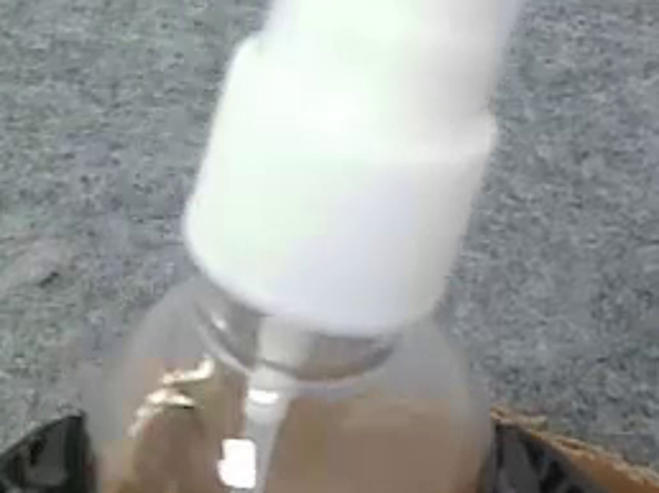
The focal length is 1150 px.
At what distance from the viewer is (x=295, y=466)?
0.118m

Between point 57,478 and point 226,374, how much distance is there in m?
0.021

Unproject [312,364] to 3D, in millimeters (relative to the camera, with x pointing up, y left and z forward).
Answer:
(-12, 2, 114)

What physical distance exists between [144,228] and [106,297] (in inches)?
1.06

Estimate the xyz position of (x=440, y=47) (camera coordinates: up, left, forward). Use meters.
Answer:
(0.016, -0.009, 0.095)

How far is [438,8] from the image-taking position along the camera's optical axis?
0.093 meters

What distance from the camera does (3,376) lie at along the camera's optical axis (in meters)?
0.286

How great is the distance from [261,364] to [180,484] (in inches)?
0.66

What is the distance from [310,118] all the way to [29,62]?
0.289m

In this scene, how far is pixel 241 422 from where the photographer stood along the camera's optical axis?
11.6 centimetres

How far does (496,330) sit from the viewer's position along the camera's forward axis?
1.035 ft

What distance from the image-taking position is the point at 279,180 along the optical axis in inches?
4.00

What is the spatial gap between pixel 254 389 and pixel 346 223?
0.023 meters

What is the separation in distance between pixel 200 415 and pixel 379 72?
42mm

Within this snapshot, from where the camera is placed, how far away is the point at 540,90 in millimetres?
376

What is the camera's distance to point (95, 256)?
31.4cm

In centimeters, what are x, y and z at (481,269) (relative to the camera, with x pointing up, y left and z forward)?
(-0.7, -4.3, 32.8)

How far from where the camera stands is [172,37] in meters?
0.377
